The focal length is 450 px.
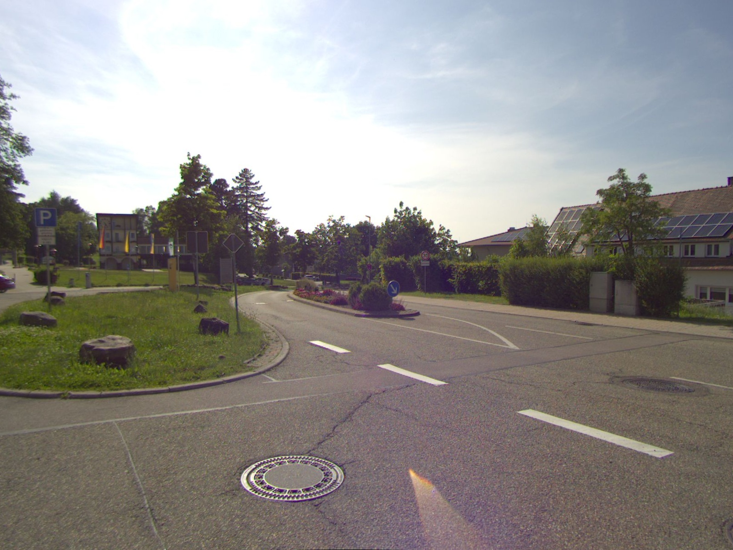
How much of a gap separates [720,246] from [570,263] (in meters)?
23.2

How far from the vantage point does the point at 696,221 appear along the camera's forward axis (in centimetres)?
3671

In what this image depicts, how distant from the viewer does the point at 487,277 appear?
3055 centimetres

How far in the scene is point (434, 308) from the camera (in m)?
19.3

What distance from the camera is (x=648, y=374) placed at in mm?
7268

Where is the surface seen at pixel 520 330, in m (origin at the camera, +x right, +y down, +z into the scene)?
(4.16, 1.44, 12.33)

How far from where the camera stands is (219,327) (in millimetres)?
9922

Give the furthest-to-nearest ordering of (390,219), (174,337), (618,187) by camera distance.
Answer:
(390,219) > (618,187) > (174,337)

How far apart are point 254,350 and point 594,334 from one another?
8600 millimetres

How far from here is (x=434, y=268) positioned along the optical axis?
34.8 meters

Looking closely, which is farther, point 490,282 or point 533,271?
point 490,282

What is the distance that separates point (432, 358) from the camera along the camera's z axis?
26.8 feet

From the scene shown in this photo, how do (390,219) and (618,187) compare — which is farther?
(390,219)

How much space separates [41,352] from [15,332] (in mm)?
1819

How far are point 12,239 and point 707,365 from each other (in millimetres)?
48562

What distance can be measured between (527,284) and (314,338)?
13295 millimetres

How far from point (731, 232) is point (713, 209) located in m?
3.27

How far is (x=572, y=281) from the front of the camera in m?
18.5

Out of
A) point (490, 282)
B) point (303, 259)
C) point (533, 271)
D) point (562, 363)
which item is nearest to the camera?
point (562, 363)

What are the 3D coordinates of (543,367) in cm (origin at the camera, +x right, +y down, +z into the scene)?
(297, 149, 768)

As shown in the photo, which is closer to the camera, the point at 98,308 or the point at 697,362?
the point at 697,362

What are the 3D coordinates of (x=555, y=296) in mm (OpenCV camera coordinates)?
(7987, 869, 19335)

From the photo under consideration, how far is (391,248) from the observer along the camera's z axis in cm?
4556
